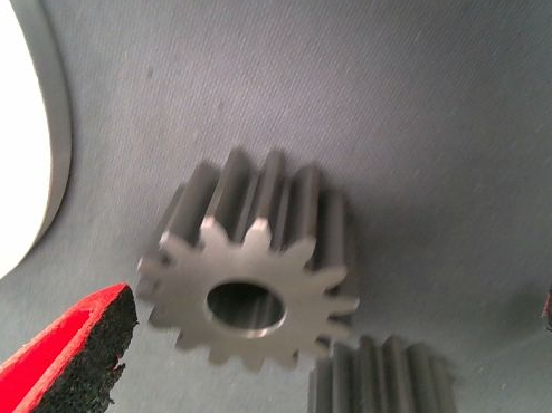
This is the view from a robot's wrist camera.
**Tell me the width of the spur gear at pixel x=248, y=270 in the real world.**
Close to 1.4 in.

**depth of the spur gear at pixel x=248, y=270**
Maybe 3.0 in.

